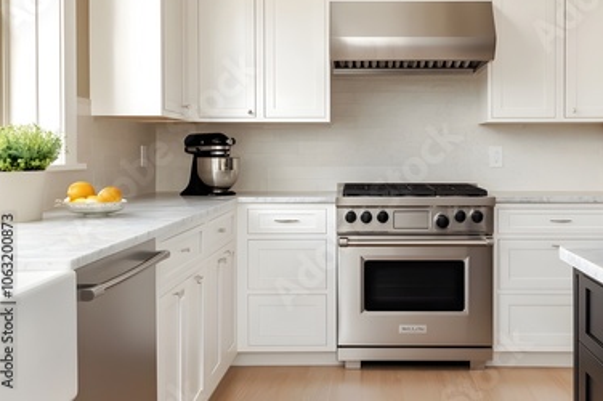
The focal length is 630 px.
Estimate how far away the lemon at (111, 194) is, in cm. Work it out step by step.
Edges: (96, 196), (122, 194)
Actual span ≈ 9.5 cm
Span in the image = sqrt((122 - 96)^2 + (196 - 194)^2) = 26 px
Depth = focal length * actual span / span in the image = 630 * 9.5 / 26 = 230.2 cm
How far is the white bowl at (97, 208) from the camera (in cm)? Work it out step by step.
Edges: (61, 204), (126, 204)
Actual span ≈ 23.2 cm
Span in the image = 126 - 61 = 65 px
Depth = focal length * actual span / span in the image = 630 * 23.2 / 65 = 224.9 cm
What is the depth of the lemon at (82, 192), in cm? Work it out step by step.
Edges: (67, 191), (95, 191)
Actual span ≈ 10.4 cm
Span in the image = 95 - 67 = 28 px
Depth = focal length * actual span / span in the image = 630 * 10.4 / 28 = 234.0 cm
